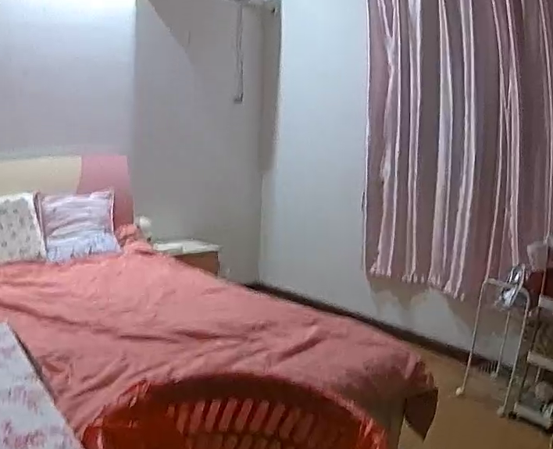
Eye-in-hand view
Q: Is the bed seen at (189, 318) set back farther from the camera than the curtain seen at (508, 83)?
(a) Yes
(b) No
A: b
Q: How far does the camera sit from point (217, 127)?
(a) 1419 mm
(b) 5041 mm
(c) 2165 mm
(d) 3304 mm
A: d
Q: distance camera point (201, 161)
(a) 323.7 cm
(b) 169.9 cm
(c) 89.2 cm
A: a
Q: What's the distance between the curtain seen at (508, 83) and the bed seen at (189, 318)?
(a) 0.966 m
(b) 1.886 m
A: b
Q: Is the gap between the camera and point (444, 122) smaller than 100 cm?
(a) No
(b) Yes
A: a
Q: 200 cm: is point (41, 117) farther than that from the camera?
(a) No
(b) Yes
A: b
